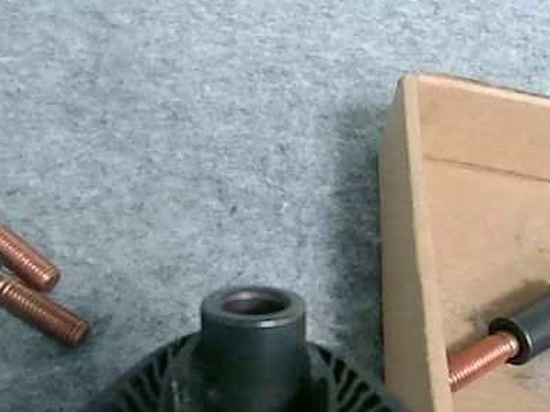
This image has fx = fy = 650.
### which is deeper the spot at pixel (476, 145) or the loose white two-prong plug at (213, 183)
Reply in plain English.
I can't answer that: there isn't a loose white two-prong plug in the photo.

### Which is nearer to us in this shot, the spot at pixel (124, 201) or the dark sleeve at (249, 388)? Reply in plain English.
The dark sleeve at (249, 388) is the nearer one.

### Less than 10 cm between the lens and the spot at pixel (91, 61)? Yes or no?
no

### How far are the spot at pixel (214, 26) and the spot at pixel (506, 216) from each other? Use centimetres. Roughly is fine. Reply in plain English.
Roughly 16 cm.

